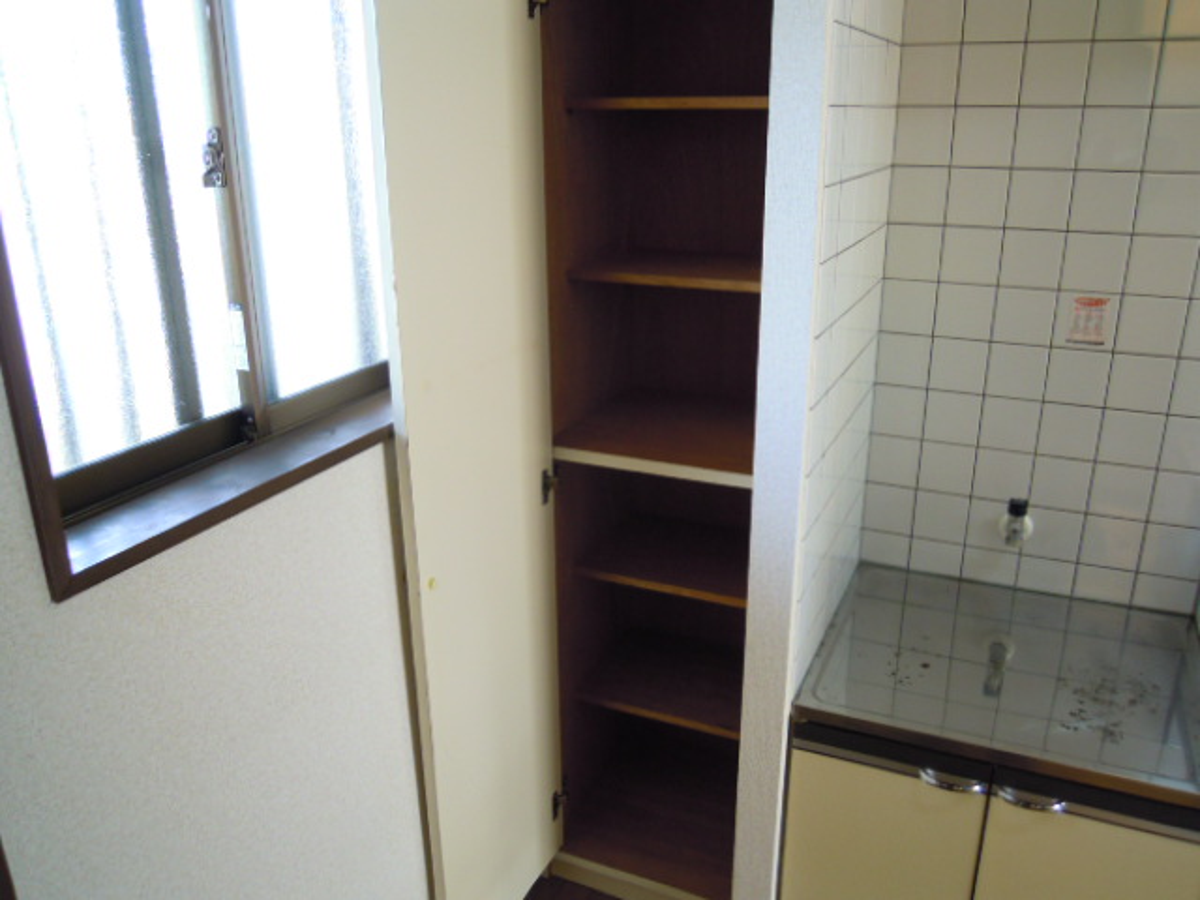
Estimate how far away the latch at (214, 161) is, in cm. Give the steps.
Edge pixels: (214, 127), (214, 188)
Actual span ≈ 6.8 cm
Apparent span = 188 − 127 = 61 px
Focal length ≈ 970 px
Depth = focal length × actual span / apparent span = 970 × 6.8 / 61 = 108.1 cm
